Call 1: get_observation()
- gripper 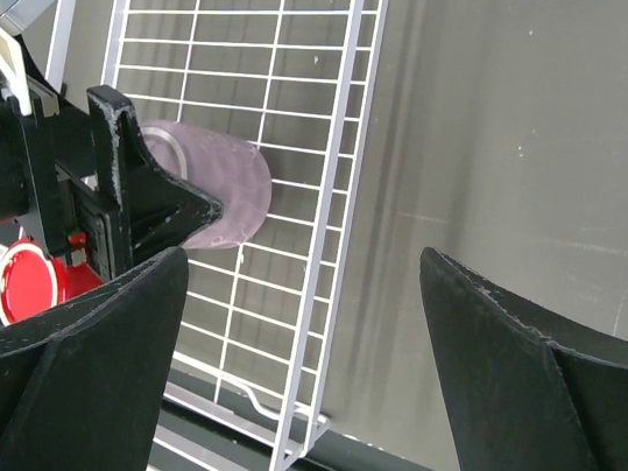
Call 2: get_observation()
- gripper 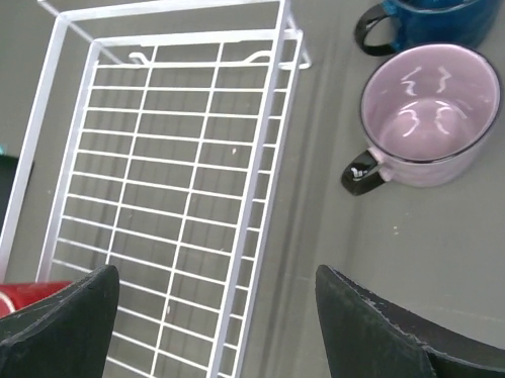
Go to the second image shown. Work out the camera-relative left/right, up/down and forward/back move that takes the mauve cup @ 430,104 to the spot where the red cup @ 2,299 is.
left 15.0 inches / down 6.8 inches / forward 0.4 inches

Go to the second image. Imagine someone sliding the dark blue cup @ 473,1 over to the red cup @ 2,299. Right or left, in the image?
left

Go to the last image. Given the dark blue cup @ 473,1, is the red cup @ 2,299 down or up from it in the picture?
down

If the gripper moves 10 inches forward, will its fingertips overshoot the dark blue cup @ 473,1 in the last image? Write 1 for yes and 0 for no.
1

